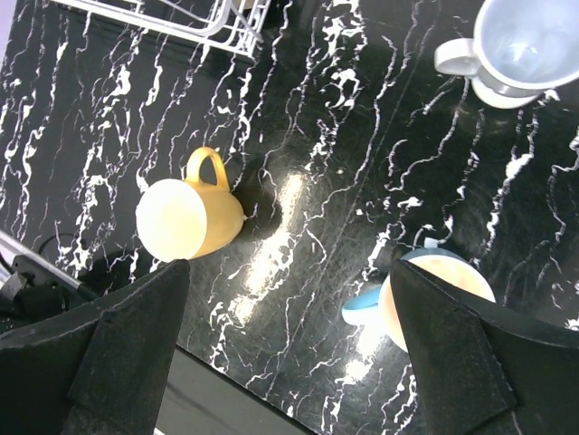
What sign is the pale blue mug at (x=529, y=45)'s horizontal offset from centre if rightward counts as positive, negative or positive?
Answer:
Positive.
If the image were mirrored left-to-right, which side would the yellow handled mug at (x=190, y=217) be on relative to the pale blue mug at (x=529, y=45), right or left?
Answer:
Right.
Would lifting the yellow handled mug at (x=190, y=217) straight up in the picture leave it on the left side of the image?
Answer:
Yes.
